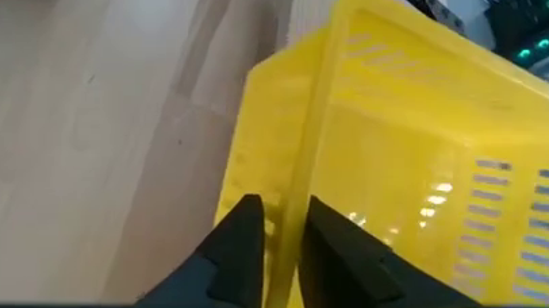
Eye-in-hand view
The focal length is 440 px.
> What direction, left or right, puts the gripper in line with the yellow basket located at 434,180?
With respect to the fingers, the yellow basket located at 434,180 is located on the right.
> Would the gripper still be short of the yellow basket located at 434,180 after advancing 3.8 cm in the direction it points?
Yes
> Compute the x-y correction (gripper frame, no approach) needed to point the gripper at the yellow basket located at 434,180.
Aligning the claw with the yellow basket located at 434,180 in the end effector's frame takes 8.3 cm right and 2.7 cm down.
